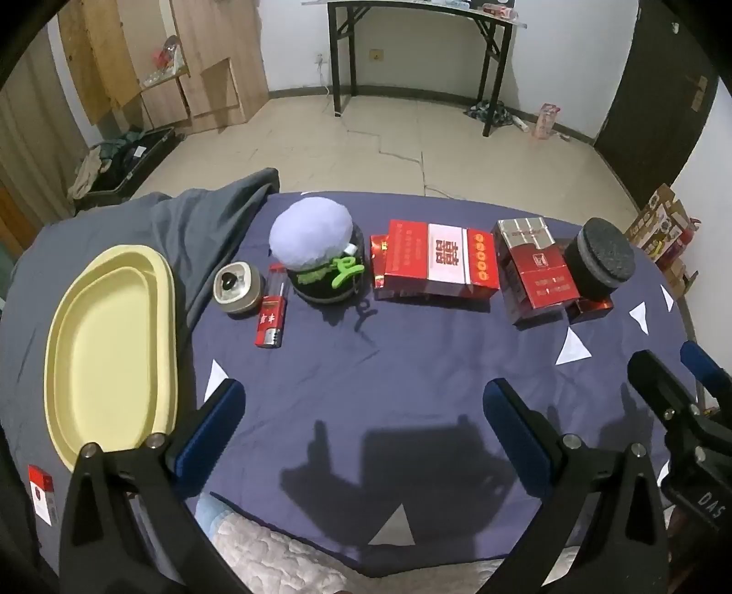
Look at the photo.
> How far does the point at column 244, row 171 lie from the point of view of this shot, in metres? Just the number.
1.01
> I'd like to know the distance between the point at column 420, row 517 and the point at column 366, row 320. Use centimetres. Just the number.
16
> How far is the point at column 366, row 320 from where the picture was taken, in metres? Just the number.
0.23
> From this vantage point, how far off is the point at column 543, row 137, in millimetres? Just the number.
1213
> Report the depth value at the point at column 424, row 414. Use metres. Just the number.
0.19
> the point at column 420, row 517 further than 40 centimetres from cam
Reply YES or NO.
NO
